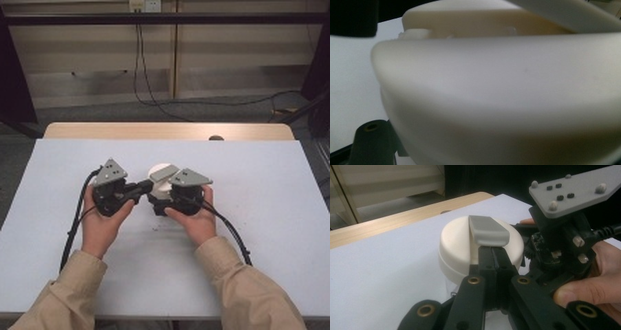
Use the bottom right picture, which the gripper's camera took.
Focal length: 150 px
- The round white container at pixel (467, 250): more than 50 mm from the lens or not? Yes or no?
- Yes
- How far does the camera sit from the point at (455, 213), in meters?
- That's 0.409 m.
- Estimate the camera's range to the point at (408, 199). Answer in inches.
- It's 75.2 in away.
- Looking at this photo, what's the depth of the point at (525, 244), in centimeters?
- It's roughly 16.6 cm from the lens.
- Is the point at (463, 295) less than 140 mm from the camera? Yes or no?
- Yes
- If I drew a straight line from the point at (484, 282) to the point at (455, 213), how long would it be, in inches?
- That's roughly 14.2 in.
